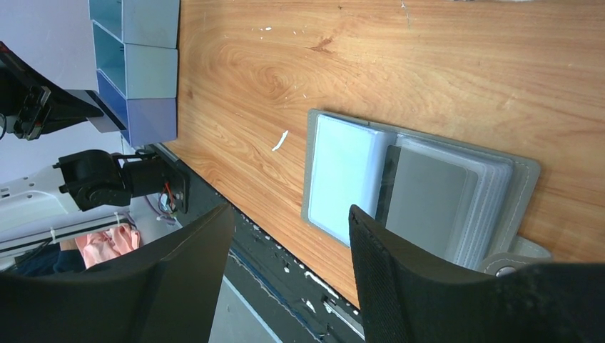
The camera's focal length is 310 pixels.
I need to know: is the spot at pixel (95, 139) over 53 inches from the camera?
Nope.
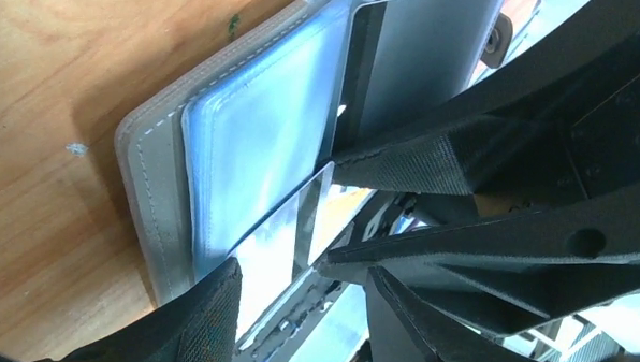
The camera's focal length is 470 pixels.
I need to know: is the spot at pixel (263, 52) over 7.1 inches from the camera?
Nope.
